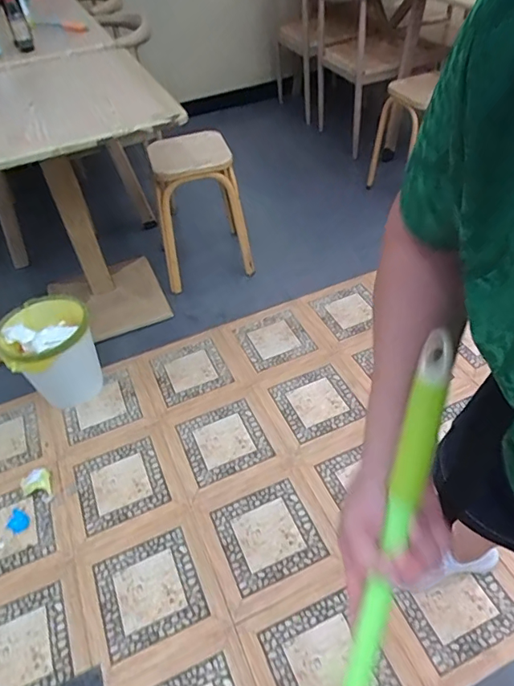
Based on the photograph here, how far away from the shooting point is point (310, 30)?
7.266ft

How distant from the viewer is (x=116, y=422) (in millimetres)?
1446

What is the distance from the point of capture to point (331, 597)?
42.35 inches

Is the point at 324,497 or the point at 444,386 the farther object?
the point at 324,497

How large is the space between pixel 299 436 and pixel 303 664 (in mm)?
530

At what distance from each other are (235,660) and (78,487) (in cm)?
58.1

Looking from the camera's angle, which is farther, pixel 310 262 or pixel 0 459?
pixel 310 262

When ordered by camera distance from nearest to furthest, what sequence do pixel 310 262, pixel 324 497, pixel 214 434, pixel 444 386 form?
pixel 444 386 → pixel 324 497 → pixel 214 434 → pixel 310 262

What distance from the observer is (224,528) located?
120.1 cm

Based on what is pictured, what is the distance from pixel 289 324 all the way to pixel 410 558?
1.297m

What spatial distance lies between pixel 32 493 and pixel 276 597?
681 millimetres

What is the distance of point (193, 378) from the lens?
59.33 inches

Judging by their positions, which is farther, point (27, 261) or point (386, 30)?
point (386, 30)

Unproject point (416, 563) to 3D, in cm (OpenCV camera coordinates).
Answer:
(12.1, 16.7, 37.5)

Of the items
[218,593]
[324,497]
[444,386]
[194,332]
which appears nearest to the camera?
[444,386]

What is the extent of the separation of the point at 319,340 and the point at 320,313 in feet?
0.398

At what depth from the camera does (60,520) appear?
48.78 inches

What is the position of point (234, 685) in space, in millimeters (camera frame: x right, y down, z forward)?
(-45, 679, 980)

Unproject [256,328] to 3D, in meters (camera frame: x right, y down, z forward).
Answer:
(-0.001, -0.050, 1.656)

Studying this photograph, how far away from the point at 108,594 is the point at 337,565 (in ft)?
1.715

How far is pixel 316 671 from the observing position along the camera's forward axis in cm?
98.5

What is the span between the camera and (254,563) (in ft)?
3.738

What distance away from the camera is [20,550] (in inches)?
47.05
